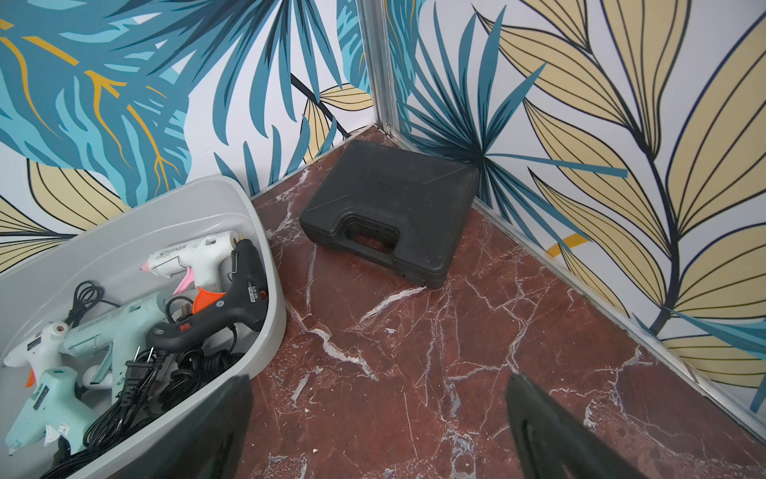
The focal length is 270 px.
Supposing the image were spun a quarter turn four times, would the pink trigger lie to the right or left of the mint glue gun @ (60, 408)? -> right
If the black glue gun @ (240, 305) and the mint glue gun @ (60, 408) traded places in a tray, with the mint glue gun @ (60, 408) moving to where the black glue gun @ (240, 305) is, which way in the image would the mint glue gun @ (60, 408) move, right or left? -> right
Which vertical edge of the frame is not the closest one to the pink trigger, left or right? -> right
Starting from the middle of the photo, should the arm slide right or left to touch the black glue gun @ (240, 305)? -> left
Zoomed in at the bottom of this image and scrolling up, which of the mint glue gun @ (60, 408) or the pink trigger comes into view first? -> the mint glue gun
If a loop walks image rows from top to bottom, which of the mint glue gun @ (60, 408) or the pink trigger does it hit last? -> the mint glue gun
